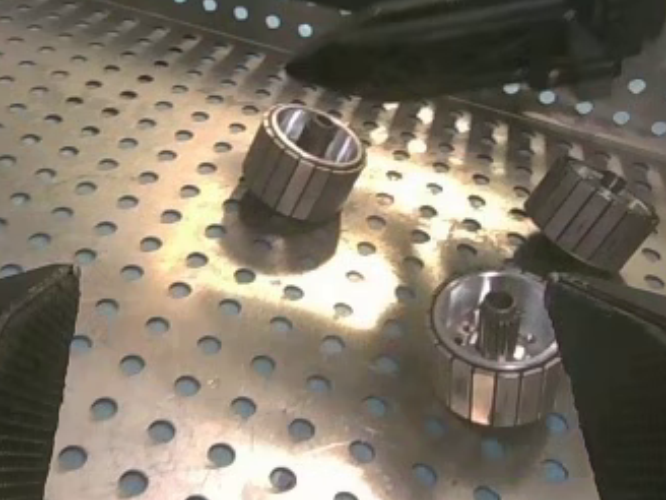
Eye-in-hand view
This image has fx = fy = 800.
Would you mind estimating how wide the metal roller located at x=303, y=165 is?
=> about 1.3 inches
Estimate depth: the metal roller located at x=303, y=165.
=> about 9.6 inches
